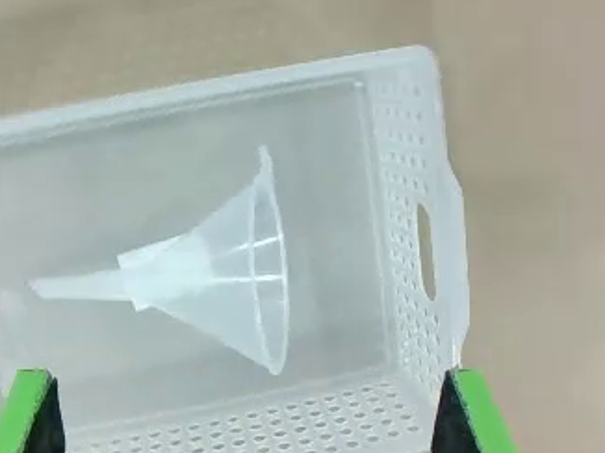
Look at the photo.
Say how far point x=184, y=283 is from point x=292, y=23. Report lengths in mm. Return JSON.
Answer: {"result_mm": 158}
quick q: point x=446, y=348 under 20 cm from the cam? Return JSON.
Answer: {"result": false}
